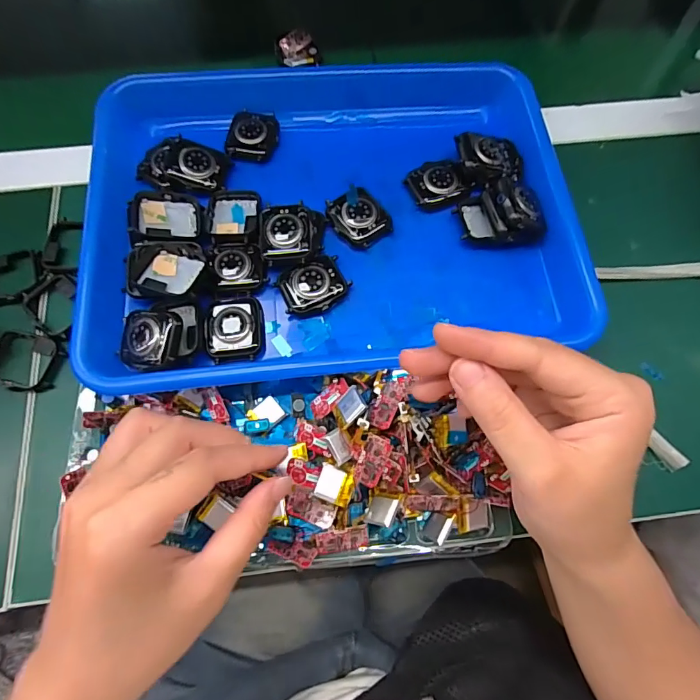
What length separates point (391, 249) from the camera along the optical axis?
317 mm

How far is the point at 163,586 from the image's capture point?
0.173 m

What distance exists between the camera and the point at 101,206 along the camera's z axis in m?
0.299

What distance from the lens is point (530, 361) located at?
177 millimetres

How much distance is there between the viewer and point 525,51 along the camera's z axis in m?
1.671

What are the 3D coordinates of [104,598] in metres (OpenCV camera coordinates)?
(-0.090, 0.092, 0.165)

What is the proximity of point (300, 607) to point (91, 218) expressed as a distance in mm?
341

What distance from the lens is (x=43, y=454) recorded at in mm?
294

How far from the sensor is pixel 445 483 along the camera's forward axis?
10.00 inches

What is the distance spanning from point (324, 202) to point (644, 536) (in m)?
0.651

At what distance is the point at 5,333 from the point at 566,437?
345mm

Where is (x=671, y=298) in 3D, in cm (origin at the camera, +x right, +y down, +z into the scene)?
(24.0, -3.9, 33.4)

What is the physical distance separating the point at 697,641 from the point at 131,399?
36.0cm

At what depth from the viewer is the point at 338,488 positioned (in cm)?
25.0

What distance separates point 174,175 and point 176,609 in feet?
0.887

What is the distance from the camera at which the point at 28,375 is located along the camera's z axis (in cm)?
30.1

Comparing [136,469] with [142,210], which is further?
[142,210]

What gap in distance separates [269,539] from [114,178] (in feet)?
0.865

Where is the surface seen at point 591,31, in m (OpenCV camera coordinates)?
(0.768, -1.012, 1.423)

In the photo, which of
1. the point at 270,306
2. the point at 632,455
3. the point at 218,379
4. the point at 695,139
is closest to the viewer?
the point at 632,455

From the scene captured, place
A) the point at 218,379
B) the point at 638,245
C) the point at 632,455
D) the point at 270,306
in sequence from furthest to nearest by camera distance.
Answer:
the point at 638,245 > the point at 270,306 > the point at 218,379 > the point at 632,455

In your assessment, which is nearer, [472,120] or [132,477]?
[132,477]

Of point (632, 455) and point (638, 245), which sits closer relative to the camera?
point (632, 455)
